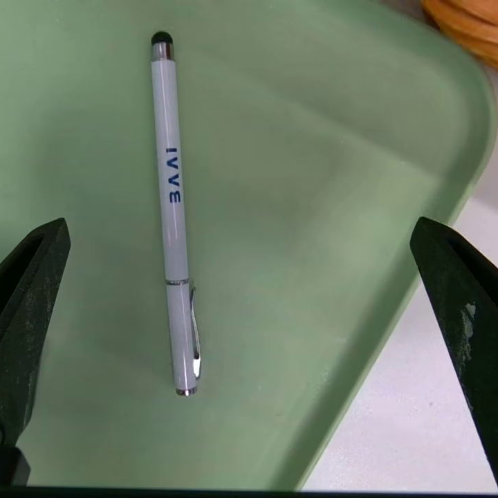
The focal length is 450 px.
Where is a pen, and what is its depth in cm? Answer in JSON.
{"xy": [179, 289], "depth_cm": 18.5}
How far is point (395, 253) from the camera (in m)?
0.18
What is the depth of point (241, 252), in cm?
18.3
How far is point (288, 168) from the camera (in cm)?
17.9
